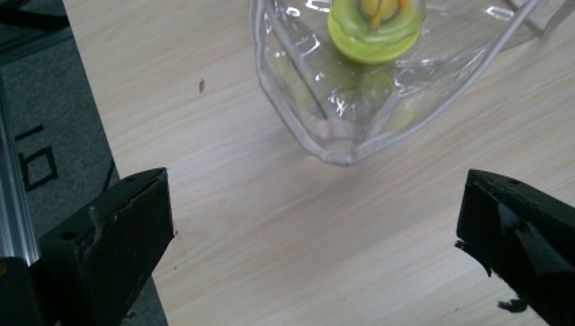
> How big is the depth gap between the point at x=113, y=177 and the point at x=198, y=270 in cm?
Roughly 68.5 centimeters.
> How far is the disc at x=376, y=26 from me, looking through this camera in cm?
Estimated at 26.2 centimeters.
> distance the pouch at x=339, y=102 and the disc at x=376, y=26
Measure in cm.
roughly 7.6 centimeters
> Work out how far the point at x=113, y=177 is from the point at x=250, y=21. Measure in cm.
Somewhere around 84.1 centimeters.
> closer to camera: the point at x=259, y=204 or the point at x=250, y=21?
The point at x=259, y=204 is closer.
